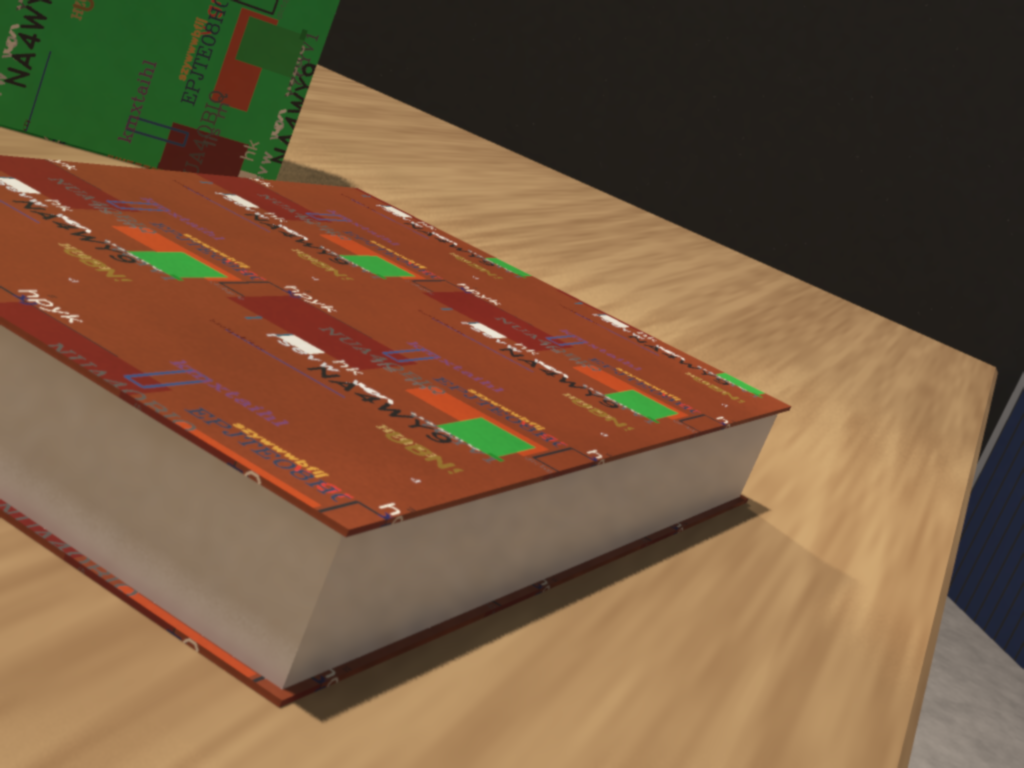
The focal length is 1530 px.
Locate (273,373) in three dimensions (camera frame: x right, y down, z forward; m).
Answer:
(-0.033, -0.001, 0.210)

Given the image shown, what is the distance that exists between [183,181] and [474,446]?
0.116 meters

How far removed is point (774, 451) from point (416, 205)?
0.601 ft

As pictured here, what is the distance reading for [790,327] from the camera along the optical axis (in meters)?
0.583

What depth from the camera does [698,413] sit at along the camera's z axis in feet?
0.936

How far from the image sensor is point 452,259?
33.2 centimetres

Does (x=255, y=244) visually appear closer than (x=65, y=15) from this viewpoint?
Yes

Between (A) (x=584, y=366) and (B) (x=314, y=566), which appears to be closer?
(B) (x=314, y=566)

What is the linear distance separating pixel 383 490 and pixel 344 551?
13 millimetres

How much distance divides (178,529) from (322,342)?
0.058m

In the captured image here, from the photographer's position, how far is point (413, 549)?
19.1 centimetres

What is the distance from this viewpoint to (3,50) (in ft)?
1.256

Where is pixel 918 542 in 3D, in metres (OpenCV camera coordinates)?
(0.095, 0.037, 0.355)

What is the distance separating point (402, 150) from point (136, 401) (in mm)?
456

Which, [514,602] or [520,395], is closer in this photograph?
[514,602]

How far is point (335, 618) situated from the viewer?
0.180m

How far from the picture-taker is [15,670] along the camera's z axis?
6.34 inches

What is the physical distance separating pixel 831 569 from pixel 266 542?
163 millimetres

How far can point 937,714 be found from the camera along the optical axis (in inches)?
117.63

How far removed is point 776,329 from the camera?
566 millimetres

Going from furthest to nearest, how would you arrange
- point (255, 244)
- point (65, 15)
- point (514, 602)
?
1. point (65, 15)
2. point (255, 244)
3. point (514, 602)

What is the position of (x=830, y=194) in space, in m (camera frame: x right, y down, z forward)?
(0.151, -0.090, 0.722)

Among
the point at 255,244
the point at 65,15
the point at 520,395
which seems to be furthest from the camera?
the point at 65,15
